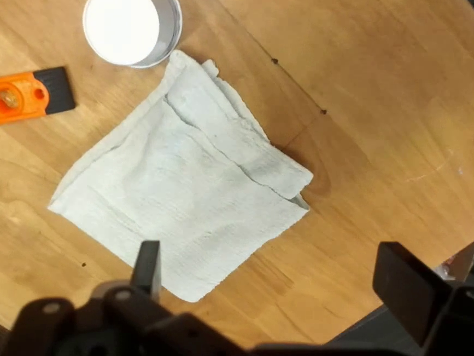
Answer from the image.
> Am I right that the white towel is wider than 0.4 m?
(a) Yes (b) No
b
